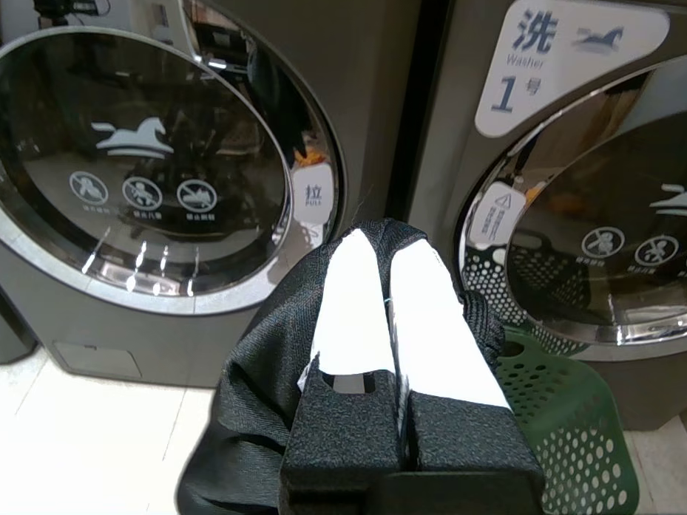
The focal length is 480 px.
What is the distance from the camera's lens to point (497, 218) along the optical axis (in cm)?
62.3

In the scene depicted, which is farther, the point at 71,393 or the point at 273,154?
the point at 71,393

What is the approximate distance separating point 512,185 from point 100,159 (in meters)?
0.521

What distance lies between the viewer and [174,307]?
814 mm

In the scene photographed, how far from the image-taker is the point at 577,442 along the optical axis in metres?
0.842

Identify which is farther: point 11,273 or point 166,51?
point 11,273

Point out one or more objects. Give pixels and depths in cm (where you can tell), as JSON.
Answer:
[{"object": "black garment", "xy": [257, 364]}, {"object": "green perforated laundry basket", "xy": [569, 424], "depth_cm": 86.8}]

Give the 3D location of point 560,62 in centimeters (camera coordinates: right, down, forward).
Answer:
(21.3, -19.2, 47.5)

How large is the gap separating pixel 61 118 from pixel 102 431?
0.678 m

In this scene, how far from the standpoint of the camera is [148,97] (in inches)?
22.02

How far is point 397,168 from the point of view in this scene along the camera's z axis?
0.660 m

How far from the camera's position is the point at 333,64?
0.518 meters

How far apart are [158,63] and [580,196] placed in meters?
0.518

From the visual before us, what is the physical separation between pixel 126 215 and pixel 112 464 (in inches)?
21.65

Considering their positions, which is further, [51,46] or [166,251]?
[166,251]

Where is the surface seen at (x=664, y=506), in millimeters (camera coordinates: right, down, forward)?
(638, 496, 953)

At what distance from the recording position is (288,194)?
25.58 inches

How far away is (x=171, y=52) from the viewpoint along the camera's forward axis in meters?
0.515
